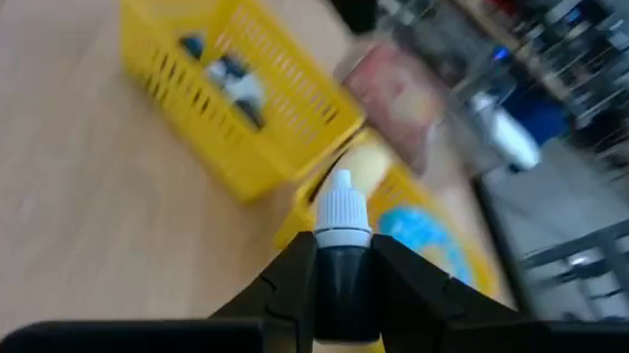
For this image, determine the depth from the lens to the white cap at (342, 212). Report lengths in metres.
0.100 metres.
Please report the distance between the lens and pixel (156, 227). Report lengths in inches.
7.6 inches.
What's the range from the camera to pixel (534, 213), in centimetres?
293.0 centimetres.
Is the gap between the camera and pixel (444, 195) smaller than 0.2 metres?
Nope.
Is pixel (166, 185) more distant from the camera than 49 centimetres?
Nope.
